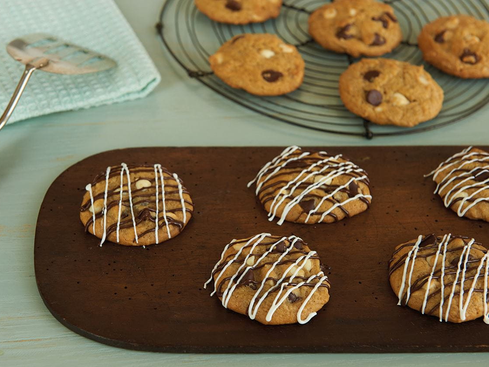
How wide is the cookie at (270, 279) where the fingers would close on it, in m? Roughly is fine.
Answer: 0.07 m
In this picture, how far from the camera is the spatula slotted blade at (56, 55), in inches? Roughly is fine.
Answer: 24 in
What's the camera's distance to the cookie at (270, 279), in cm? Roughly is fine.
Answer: 48 cm
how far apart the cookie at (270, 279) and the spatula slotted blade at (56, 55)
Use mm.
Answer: 242 mm
